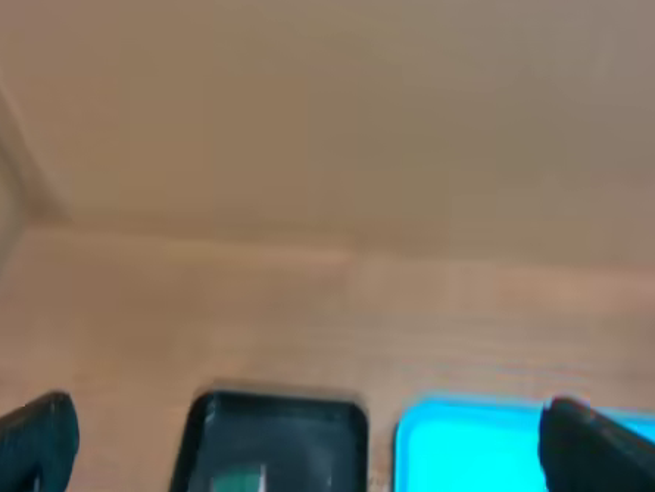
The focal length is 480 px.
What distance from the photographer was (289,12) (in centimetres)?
47.0

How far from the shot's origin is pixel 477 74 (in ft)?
1.635

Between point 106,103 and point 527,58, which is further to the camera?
point 106,103

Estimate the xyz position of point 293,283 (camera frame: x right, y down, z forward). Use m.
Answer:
(-0.046, 0.051, 0.647)

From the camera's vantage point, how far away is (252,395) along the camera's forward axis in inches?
20.46

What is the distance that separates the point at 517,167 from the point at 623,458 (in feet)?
1.798

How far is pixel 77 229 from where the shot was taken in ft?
2.342

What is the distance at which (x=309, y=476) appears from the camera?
0.483 m

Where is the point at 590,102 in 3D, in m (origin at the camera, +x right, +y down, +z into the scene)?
(0.275, -0.150, 0.508)

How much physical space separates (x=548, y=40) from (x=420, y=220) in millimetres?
265

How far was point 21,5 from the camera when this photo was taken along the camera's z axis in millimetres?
491

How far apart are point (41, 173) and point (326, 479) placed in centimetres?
56.4

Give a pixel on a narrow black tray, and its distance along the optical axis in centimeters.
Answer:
[277,423], 51.8 centimeters

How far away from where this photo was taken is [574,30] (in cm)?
45.7

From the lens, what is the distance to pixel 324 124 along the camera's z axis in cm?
56.1

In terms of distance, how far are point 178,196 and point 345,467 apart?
0.418 m

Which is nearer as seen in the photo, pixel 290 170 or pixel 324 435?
pixel 324 435

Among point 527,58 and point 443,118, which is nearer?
point 527,58
